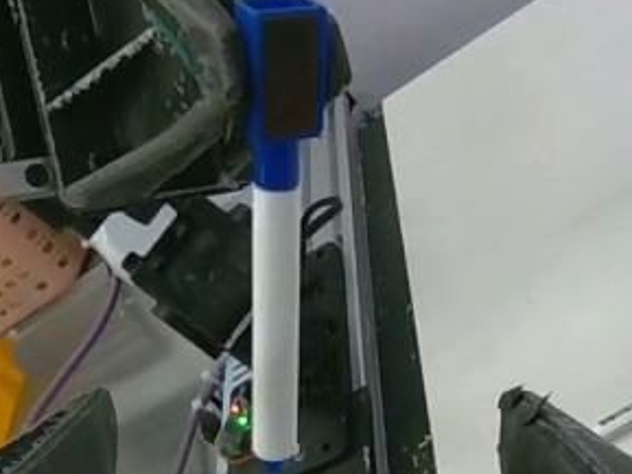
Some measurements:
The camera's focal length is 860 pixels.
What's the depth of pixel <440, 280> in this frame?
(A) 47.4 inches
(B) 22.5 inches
(B)
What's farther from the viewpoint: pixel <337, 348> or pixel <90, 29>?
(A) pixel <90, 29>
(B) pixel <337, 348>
(B)
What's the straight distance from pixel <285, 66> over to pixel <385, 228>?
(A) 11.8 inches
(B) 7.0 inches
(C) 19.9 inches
(C)
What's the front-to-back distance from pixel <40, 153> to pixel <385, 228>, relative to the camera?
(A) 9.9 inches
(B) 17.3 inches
(B)
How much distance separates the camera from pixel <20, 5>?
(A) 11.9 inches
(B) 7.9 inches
(B)
